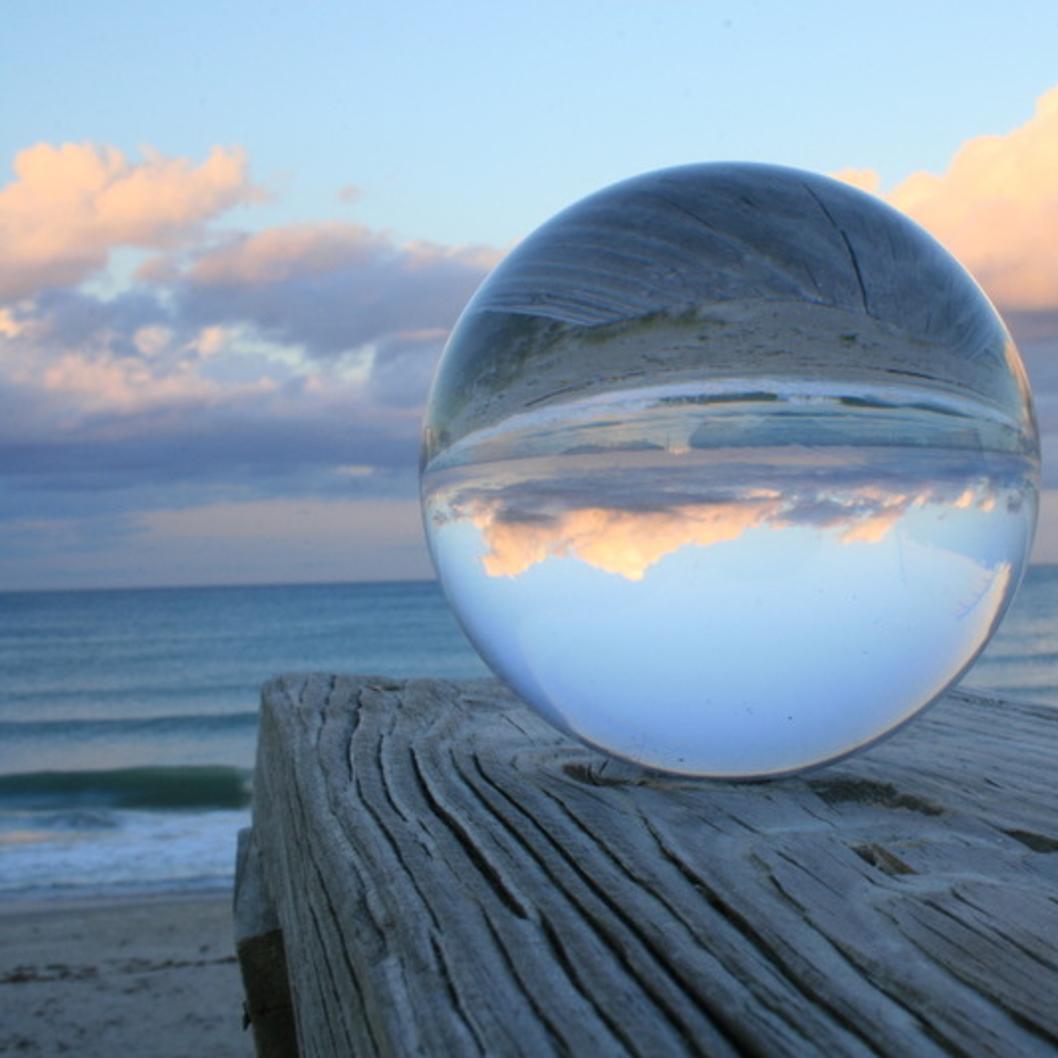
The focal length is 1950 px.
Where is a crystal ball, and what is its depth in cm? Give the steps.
Location: (731, 469)
Edge pixels: (421, 469), (1035, 475)
Apparent size = √((1035 − 421)² + (475 − 469)²) = 614 px
Real size ≈ 8.0 cm
Depth = focal length × real size ÷ apparent size = 1950 × 8.0 ÷ 614 = 25.4 cm
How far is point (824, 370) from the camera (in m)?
0.251
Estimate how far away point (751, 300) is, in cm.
25.1
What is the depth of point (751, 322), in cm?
25.0
